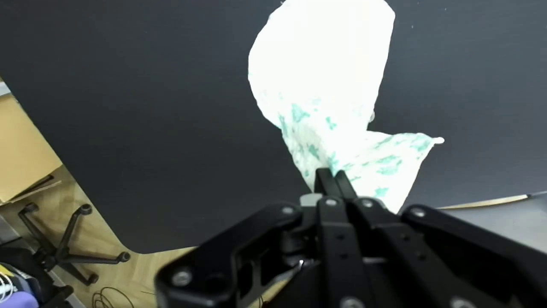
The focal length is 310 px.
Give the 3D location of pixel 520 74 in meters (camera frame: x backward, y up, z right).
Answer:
(-0.464, 0.120, 0.362)

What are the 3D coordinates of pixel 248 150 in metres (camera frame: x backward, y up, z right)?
(-0.602, 0.010, -0.051)

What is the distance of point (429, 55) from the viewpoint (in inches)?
18.55

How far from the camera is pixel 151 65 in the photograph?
0.550 metres

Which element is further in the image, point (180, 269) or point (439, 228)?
point (439, 228)

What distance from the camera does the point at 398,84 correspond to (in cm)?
49.9

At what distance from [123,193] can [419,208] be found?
719 millimetres

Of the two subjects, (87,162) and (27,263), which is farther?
(27,263)

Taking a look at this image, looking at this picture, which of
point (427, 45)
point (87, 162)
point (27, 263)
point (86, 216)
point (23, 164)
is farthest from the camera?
point (86, 216)

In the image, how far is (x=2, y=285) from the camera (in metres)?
1.449

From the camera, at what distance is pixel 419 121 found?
0.521m

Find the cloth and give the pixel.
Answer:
[324,81]

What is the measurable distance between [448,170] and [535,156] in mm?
131

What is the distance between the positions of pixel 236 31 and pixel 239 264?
0.468 meters

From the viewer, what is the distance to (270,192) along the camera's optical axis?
64.2 cm

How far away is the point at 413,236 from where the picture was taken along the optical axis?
99 mm

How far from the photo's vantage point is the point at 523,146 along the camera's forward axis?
51.4cm

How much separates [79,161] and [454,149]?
75.1cm
